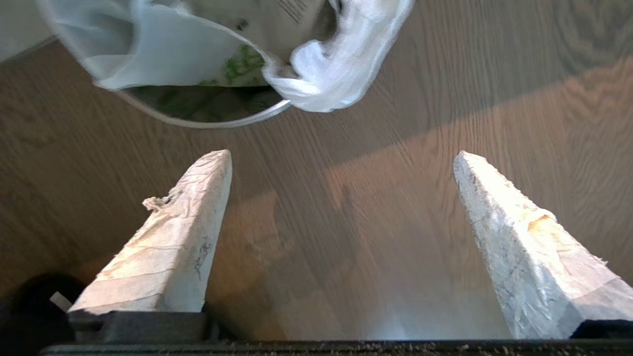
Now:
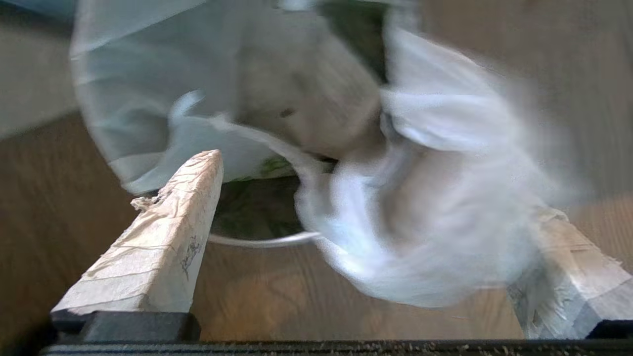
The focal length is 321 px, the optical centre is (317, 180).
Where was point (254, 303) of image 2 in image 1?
[236, 230]
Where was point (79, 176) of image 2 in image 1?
[34, 131]
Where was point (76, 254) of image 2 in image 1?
[50, 211]
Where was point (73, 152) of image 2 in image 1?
[20, 105]
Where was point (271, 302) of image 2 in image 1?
[252, 226]
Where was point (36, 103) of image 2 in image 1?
out of view
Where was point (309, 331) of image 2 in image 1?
[291, 247]
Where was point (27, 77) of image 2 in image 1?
out of view
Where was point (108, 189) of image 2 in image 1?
[69, 140]
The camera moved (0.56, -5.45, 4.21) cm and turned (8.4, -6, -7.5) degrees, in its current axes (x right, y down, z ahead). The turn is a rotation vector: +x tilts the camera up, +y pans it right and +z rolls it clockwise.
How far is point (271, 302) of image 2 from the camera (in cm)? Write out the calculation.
Same point in image 1: (252, 226)
Lens distortion: small
Corrected for the turn = (252, 226) rotated by (-8.4, 6, 7.5) degrees = (276, 267)
Shift in y = 267 - 302 = -35 px
Pixels from centre = 267 - 180 = 87 px
Depth = (focal length * move down - pixels from centre * move ahead) / shift = (321 * (-5.45) - 87 * 4.21) / (-35) = (-1749.45 - 366.27) / (-35) = -2115.72 / (-35) = 60.4 cm
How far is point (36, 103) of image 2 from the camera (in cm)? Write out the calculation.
Same point in image 1: out of view, so can't triangulate
Estimated depth: about 55.1 cm
